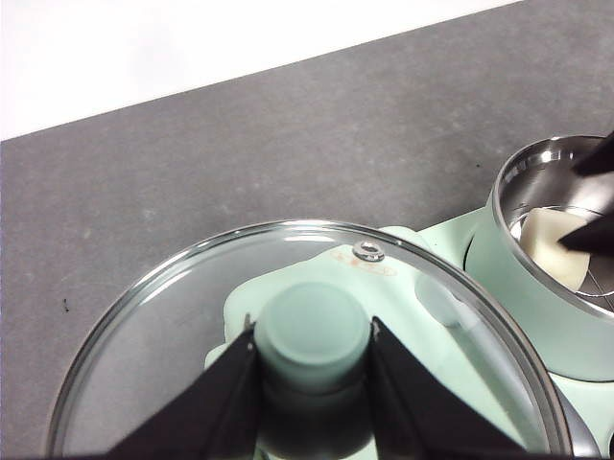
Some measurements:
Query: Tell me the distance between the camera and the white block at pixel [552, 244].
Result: 29.3 cm
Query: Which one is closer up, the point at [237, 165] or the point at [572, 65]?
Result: The point at [237, 165]
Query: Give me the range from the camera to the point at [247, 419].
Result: 9.3 cm
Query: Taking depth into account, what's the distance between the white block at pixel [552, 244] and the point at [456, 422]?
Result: 25.9 cm
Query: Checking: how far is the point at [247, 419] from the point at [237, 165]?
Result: 44.6 cm
